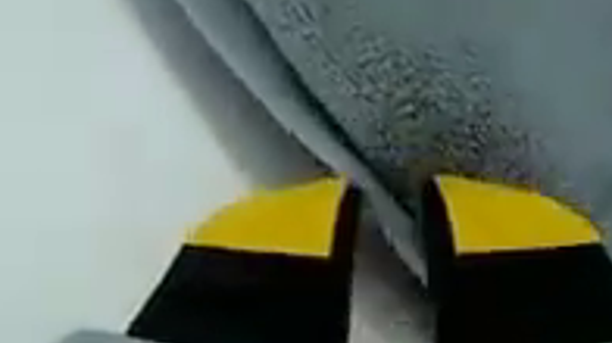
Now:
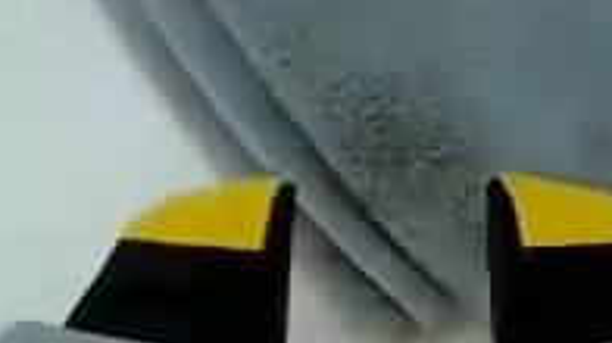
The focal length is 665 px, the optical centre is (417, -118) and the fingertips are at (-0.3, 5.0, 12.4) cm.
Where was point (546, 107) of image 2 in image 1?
[585, 90]
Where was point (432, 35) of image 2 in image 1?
[461, 7]
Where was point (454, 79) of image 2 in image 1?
[497, 62]
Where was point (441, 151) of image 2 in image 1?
[480, 139]
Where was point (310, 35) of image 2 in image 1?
[336, 11]
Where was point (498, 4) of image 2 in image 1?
out of view
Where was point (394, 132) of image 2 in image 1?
[428, 117]
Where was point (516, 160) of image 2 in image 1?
[551, 149]
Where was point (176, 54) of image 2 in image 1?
[194, 24]
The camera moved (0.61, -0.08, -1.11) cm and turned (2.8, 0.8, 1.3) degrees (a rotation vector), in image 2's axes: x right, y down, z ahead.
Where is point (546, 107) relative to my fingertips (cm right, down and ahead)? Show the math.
Match in image 1: (585, 90)
Lens distortion: too large to triangulate
Depth by eye ≈ 15.4 cm
Right of the camera ≈ 3.1 cm
Down from the camera ≈ 5.5 cm
Offset = (right, down, depth) − fingertips = (3.1, 5.5, 15.4) − (-0.3, 5.0, 12.4) = (3.4, 0.5, 3.0) cm
Is that point where the fingertips would close? no
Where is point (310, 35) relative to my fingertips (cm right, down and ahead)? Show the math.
Match in image 1: (336, 11)
Lens distortion: small
Without the rotation = (336, 11) rotated by (-2.8, -0.8, -1.3) degrees = (329, 47)
Disparity in x = 329 − 310 = 19 px
Pixels from centre = 329 − 417 = -88 px
Depth = (focal length × move right − pixels from centre × move ahead) ÷ disparity = (665 × 0.61 − (-88) × (-1.11)) ÷ 19 = (405.65 − 97.68) ÷ 19 = 307.97 ÷ 19 = 16.2 cm
Right of the camera = (x − centre x) × depth ÷ focal length = (310 − 417) × 16.2 ÷ 665 = -2.6 cm
Down from the camera = (y − centre y) × depth ÷ focal length = (35 − (-118)) × 16.2 ÷ 665 = 3.7 cm
Offset = (right, down, depth) − fingertips = (-2.6, 3.7, 16.2) − (-0.3, 5.0, 12.4) = (-2.3, -1.3, 3.8) cm
Is that point where the fingertips would close? no
